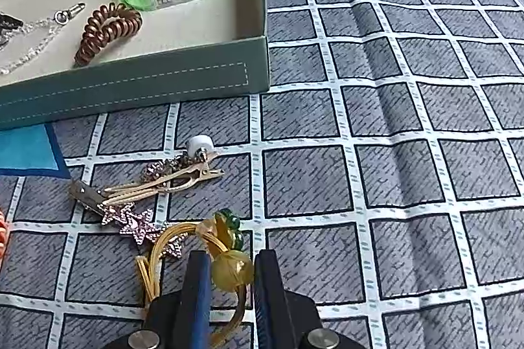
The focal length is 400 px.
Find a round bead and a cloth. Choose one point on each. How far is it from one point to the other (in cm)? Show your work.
Round bead: pixel (230, 269), depth ≈ 12.1 cm
Cloth: pixel (450, 167), depth ≈ 16.3 cm
Gap in the image plane ≈ 10.6 cm
Depth gap = 16.3 - 12.1 = 4.2 cm
Straight-line distance = √(gap in the image plane² + depth gap²) = √(10.6² + 4.2²) = 11.4 cm
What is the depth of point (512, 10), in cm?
22.7
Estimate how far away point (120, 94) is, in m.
0.206
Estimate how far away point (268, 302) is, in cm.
8.8
